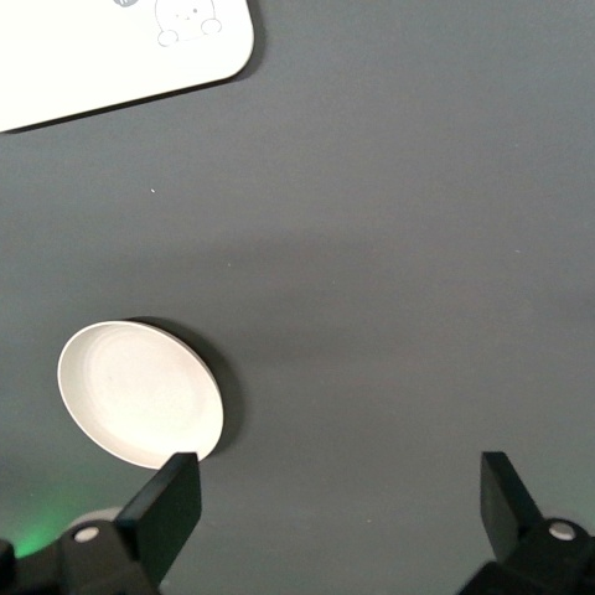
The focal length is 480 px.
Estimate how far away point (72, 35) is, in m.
0.412
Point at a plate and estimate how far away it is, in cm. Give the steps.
Pixel: (140, 393)
Edge pixels: (67, 345), (216, 444)
Size in pixels = √((216 - 67)² + (444 - 345)²) = 179 px
Physical size ≈ 19.5 cm
Distance from the camera = focal length · physical size / size in pixels = 480 · 19.5 / 179 = 52.3 cm
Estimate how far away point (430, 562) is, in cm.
60.8
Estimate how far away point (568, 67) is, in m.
0.373
